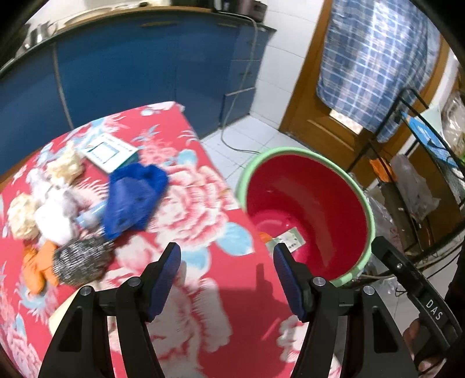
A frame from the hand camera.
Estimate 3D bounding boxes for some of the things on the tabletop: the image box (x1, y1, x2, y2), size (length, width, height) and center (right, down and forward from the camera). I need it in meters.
- blue cloth: [103, 163, 168, 240], [0.088, 0.054, 0.044], [-0.097, 0.010, 0.160] m

